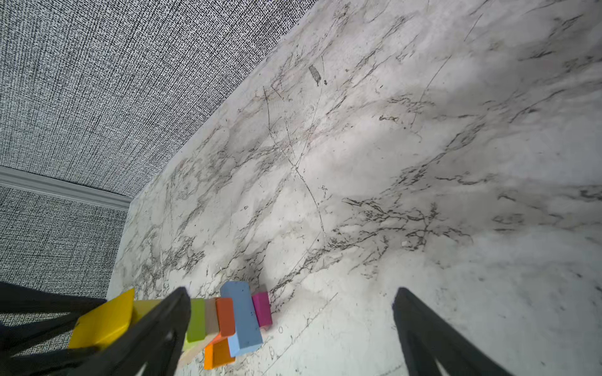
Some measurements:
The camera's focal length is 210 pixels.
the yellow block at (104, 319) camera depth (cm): 15.1
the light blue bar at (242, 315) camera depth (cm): 20.5
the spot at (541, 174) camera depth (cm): 12.8
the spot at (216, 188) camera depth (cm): 38.8
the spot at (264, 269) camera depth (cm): 25.2
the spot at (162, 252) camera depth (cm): 45.9
